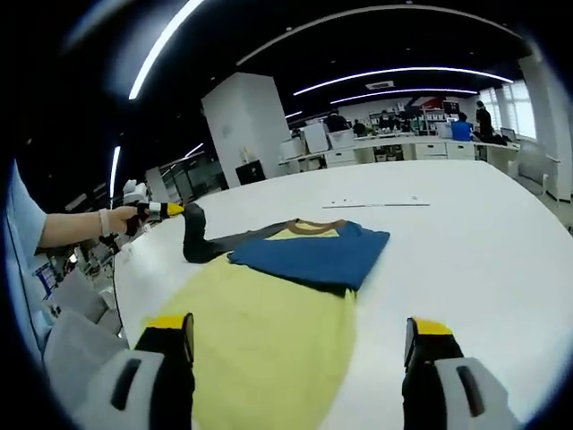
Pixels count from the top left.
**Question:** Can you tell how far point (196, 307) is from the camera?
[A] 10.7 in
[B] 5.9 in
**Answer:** [A] 10.7 in

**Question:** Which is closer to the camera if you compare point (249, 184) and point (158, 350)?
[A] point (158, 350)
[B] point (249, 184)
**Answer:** [A] point (158, 350)

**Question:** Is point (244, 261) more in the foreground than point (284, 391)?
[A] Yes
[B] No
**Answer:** [B] No

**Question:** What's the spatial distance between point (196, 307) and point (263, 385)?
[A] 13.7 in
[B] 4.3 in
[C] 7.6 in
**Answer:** [C] 7.6 in

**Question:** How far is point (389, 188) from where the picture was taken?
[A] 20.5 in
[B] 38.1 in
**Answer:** [A] 20.5 in

